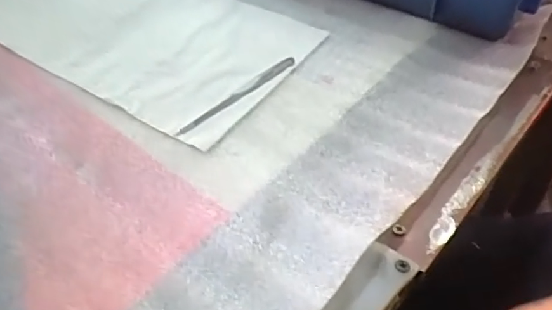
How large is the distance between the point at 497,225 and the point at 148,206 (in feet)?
0.825

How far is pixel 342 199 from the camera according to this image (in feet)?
0.922

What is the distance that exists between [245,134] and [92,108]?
11.9 centimetres

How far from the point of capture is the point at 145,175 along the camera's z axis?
316mm

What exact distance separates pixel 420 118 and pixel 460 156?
0.132ft

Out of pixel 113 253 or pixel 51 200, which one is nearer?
pixel 113 253

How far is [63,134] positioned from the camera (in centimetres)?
34.7

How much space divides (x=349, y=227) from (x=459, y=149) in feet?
0.297

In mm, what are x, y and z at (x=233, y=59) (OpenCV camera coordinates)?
(-34, -76, 398)

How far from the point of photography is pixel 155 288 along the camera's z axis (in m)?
0.254

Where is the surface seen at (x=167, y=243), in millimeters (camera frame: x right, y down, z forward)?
(-60, 49, 275)

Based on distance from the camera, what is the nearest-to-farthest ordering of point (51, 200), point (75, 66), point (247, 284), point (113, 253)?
point (247, 284), point (113, 253), point (51, 200), point (75, 66)

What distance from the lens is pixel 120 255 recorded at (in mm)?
273

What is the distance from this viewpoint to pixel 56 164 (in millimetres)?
327

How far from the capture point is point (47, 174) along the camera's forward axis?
0.322 meters

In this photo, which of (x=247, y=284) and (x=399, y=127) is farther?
(x=399, y=127)

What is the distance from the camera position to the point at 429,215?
27.9cm

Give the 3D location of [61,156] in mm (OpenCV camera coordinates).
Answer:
(-142, 1, 332)

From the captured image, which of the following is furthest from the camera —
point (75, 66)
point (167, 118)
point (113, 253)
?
point (75, 66)

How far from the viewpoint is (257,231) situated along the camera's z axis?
0.890 feet

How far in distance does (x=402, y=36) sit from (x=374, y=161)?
141 millimetres

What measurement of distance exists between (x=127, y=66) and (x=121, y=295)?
200mm

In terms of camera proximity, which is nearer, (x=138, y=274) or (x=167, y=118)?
(x=138, y=274)
